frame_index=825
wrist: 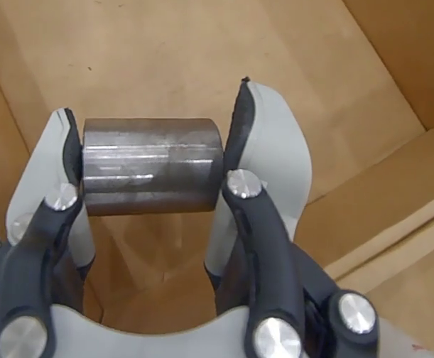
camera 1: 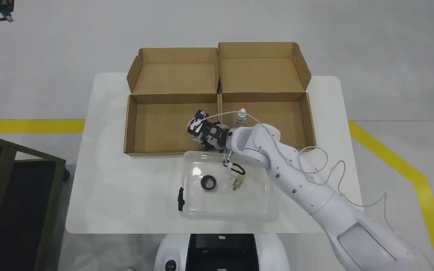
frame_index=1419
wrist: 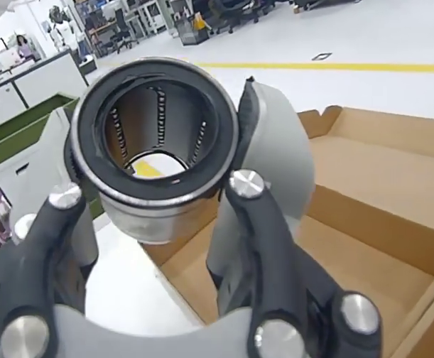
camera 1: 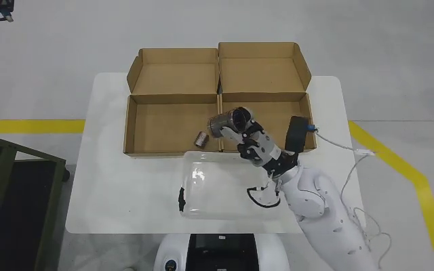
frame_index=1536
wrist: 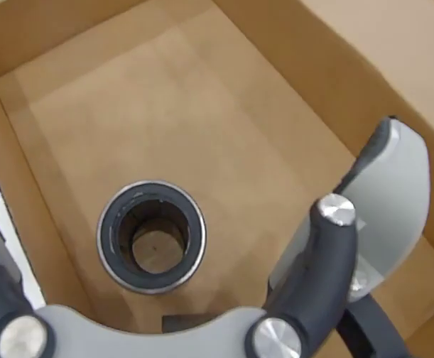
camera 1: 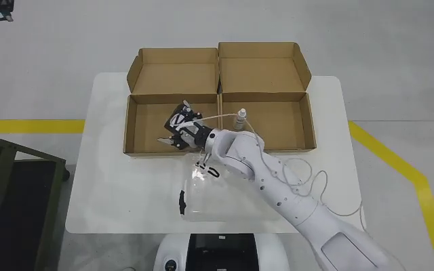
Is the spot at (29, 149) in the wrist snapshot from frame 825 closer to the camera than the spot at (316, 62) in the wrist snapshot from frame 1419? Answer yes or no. Yes
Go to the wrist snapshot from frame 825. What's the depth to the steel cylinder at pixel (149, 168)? 4.3 inches
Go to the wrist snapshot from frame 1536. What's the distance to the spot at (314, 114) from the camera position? 10.1 inches
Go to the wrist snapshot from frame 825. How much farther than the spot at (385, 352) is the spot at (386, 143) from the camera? 1.4 inches
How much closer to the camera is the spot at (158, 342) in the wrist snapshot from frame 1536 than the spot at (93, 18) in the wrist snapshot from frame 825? 4.3 inches
